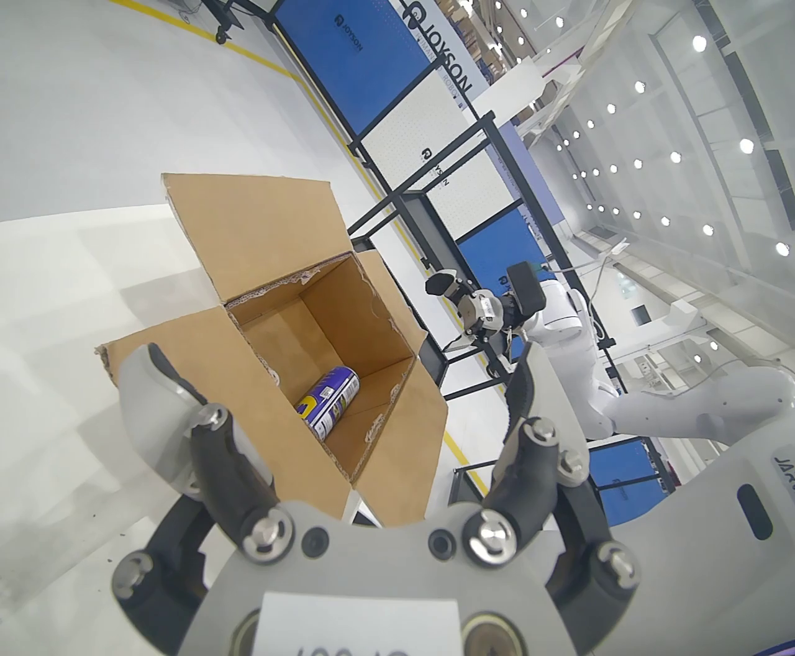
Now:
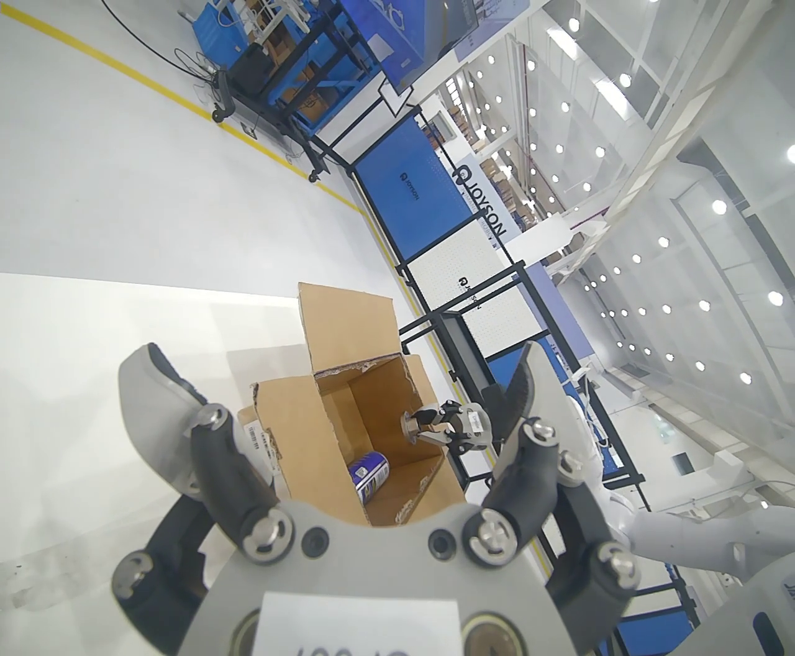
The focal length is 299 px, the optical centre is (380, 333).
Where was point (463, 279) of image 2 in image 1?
[427, 151]
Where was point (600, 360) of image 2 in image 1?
[569, 226]
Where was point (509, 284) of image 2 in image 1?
[476, 148]
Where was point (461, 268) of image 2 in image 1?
[423, 137]
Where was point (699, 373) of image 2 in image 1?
[664, 229]
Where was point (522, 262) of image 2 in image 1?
[488, 116]
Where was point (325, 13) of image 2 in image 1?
out of view
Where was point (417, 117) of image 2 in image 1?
out of view
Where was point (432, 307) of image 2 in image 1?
[393, 187]
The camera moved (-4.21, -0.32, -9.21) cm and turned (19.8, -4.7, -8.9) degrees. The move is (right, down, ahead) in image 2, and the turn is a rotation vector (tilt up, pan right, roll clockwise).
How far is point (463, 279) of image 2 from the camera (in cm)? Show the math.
Match in image 1: (427, 151)
Lens distortion: small
Without the rotation = (427, 151) rotated by (-19.8, 4.7, 8.9) degrees = (462, 280)
Parallax in x = 462 - 463 = -1 px, too small to triangulate
Depth by eye: about 322.1 cm
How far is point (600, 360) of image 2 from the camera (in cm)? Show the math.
Match in image 1: (569, 226)
Lens distortion: small
Without the rotation = (569, 226) rotated by (-19.8, 4.7, 8.9) degrees = (602, 363)
Parallax in y = 363 - 360 = 3 px, too small to triangulate
Depth by eye: about 551.3 cm
